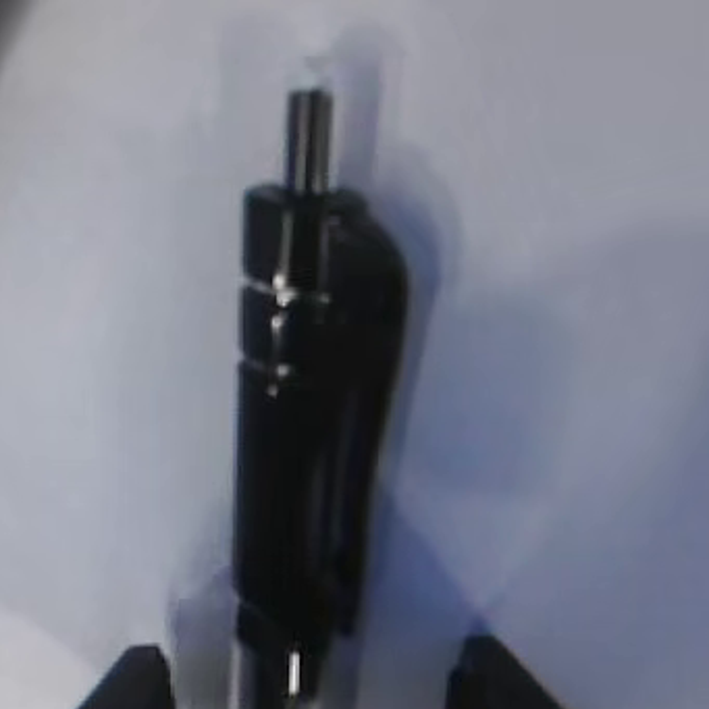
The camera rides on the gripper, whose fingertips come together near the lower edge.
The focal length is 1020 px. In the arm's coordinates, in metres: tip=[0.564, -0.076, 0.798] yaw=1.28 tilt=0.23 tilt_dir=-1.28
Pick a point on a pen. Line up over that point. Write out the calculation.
Pen: pixel (296, 624)
Going straight down, the gripper lands at: (306, 674)
Offset right in the picture ≈ 0.000 m
Offset up in the picture ≈ 0.015 m
Picture right, in the arm's axes = (cos(yaw), sin(yaw)) = (cos(1.28), sin(1.28)) = (0.287, 0.958)
Picture up, in the arm's axes = (-sin(yaw), cos(yaw)) = (-0.958, 0.287)
Move = offset right × picture right + offset up × picture up = 0.000 × (0.287, 0.958) + 0.015 × (-0.958, 0.287) = (-0.014, 0.004) m
Target = tip + move = (0.564, -0.076) + (-0.014, 0.004) = (0.550, -0.072) m
Length of the move = √((-0.014)² + 0.004²) = 0.015 m
Lined up before the move (within 0.02 m)? 0.015 < 0.02, so yes
